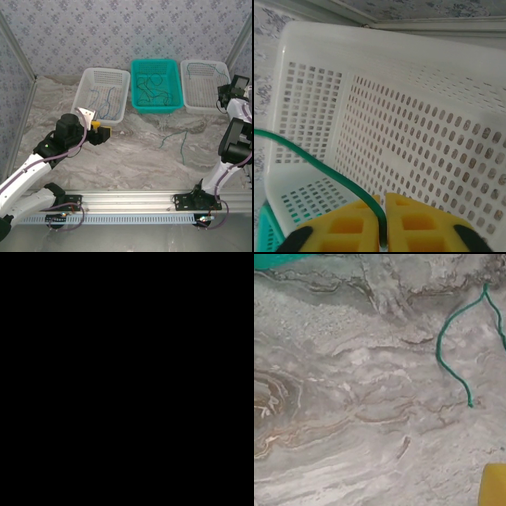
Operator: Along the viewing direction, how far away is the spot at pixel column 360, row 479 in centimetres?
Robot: 35.0 centimetres.
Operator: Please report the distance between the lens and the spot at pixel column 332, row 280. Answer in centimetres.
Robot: 43.5 centimetres.
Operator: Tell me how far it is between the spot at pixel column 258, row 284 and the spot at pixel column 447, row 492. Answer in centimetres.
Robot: 25.2 centimetres.
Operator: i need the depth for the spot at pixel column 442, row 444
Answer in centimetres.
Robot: 39.8 centimetres.
